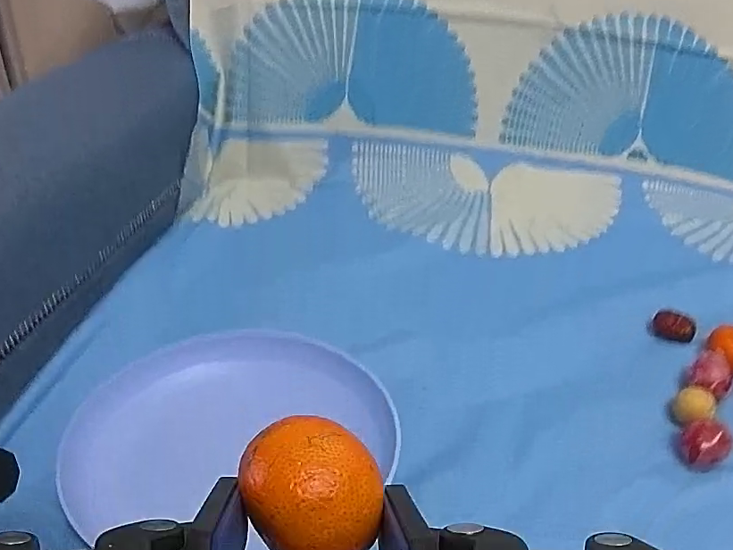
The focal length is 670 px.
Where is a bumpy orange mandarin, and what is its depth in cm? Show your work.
Location: (311, 492)
Edge pixels: (258, 532), (370, 452)
Size in the image = √((370 - 258)² + (532 - 452)²) = 138 px
True size ≈ 2.7 cm
Distance from the camera = focal length · true size / size in the image = 670 · 2.7 / 138 = 13.1 cm
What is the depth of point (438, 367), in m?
0.450
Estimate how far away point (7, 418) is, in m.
0.418
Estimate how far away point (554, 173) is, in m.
0.628
